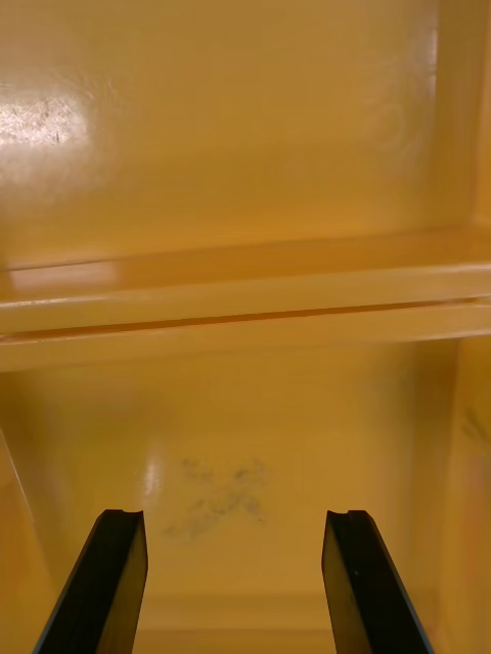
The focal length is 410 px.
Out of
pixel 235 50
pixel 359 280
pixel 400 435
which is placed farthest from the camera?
pixel 400 435

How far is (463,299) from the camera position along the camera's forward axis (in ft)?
0.550

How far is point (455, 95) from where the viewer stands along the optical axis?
0.197 metres

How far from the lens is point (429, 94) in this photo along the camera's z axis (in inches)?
7.76

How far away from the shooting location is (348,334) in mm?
171

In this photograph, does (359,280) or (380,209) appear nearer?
(359,280)

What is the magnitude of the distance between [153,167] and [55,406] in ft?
0.545

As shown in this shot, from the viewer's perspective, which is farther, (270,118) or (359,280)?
(270,118)

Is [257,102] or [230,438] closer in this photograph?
[257,102]

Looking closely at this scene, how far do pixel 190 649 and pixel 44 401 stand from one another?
0.771 ft

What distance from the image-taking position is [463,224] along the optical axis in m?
0.215

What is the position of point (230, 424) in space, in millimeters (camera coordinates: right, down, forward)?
(-4, 64, 263)

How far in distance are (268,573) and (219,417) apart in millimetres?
140

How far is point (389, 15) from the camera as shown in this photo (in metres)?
0.187

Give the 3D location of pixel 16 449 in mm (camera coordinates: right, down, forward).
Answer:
(-154, 86, 280)

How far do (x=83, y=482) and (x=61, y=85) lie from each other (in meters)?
0.250

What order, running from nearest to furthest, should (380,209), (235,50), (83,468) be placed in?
(235,50)
(380,209)
(83,468)

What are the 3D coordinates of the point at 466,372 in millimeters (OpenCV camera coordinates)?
(136, 27, 238)

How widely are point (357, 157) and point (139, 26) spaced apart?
0.125 m

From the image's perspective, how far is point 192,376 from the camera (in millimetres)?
254

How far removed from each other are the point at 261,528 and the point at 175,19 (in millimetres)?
313

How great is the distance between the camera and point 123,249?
0.230 metres

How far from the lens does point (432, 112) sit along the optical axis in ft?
0.655
